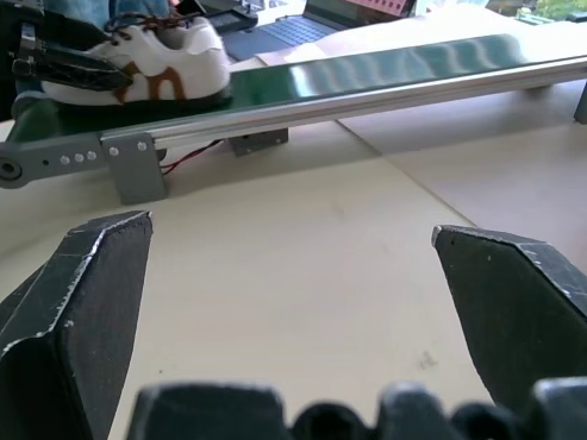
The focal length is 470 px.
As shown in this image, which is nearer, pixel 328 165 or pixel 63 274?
pixel 63 274

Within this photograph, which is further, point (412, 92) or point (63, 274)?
point (412, 92)

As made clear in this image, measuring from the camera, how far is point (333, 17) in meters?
0.91

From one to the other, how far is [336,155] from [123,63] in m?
0.20

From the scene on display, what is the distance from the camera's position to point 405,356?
0.859 feet

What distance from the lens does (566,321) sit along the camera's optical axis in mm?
67

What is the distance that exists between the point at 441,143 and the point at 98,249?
41.4cm

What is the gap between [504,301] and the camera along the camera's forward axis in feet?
0.27

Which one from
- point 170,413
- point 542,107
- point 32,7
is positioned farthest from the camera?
point 542,107

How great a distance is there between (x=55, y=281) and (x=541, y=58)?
49.0 centimetres

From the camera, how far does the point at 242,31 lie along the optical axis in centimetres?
92.1

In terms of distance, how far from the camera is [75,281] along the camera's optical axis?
0.211 ft

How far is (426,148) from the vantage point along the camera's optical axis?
436 millimetres

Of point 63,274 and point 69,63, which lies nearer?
point 63,274

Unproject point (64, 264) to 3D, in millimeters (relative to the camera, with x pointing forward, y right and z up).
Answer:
(67, -34, -7)

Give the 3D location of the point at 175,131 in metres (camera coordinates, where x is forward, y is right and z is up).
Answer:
(0.361, -0.092, 0.069)

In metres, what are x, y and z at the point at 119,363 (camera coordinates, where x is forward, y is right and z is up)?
(0.077, -0.029, -0.024)

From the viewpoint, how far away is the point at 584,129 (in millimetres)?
453

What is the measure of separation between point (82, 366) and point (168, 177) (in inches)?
14.38

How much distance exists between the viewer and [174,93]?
1.247 feet

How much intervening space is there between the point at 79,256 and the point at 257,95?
13.93 inches

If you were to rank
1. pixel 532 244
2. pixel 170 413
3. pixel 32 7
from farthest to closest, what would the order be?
1. pixel 32 7
2. pixel 532 244
3. pixel 170 413
